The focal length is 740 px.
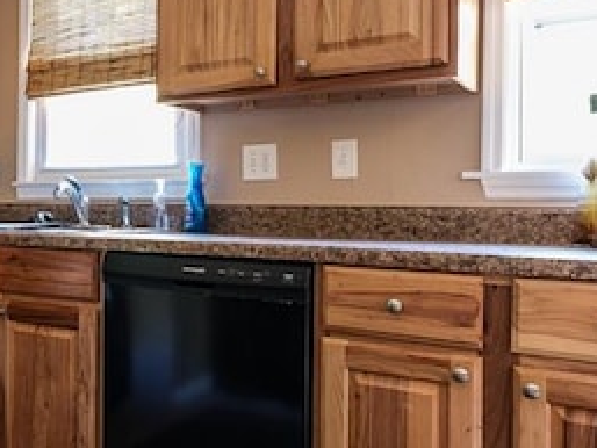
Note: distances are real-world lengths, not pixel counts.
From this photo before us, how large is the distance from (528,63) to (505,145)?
9.8 inches

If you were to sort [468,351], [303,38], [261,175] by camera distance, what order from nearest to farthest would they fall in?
[468,351] < [303,38] < [261,175]

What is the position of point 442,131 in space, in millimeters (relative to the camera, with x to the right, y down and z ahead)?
(403, -278, 2348)

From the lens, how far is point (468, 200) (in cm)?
232

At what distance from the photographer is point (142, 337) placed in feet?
6.67

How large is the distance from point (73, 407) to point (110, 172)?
1.04m

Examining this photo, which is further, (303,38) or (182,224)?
(182,224)

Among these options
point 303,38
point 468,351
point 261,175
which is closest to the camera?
point 468,351

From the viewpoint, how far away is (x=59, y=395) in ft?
7.09

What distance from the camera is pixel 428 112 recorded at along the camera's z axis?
2362 millimetres

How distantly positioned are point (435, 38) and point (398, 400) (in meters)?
0.93

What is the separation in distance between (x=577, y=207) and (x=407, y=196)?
443mm

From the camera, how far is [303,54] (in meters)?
2.17

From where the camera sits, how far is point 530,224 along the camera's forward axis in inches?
88.1

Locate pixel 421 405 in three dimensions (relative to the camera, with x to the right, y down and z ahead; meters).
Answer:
(0.25, 0.40, 1.76)

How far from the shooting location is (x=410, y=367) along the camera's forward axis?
5.79 feet

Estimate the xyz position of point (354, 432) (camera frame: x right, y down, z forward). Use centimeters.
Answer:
(11, 48, 182)

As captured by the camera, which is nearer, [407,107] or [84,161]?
[407,107]

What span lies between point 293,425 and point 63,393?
29.1 inches

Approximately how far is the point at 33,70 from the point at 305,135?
4.15ft

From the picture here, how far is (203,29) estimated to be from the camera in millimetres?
2291

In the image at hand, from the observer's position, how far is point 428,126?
2363mm

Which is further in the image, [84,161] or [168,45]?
[84,161]
